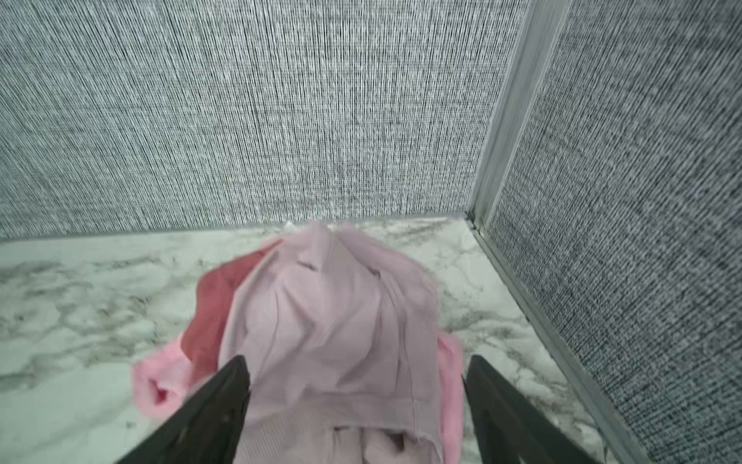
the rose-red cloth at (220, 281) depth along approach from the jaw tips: 16.7 centimetres
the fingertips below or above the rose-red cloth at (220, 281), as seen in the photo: below
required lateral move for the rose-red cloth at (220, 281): left
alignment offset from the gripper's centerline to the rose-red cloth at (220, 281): left by 15.0 centimetres, then down by 9.4 centimetres
